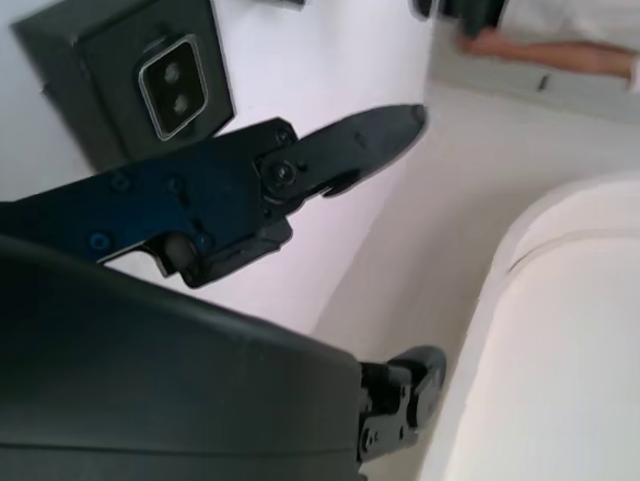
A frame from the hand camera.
Give the 3D distance separating the surface at (129, 38) and the surface at (509, 401). about 58.1 cm
What's the z-distance of the surface at (553, 111) from the camera? about 89.4 cm
distance the surface at (628, 384) and the surface at (553, 111) about 57.7 cm
Distance of the surface at (628, 384) from the lens? about 55.8 cm
How far from the camera would you say the surface at (419, 312) is? about 69.6 cm
Q: distance between the surface at (353, 52) and the surface at (419, 312)? about 41.5 cm
What is the depth value of the surface at (353, 52)? about 46.4 cm
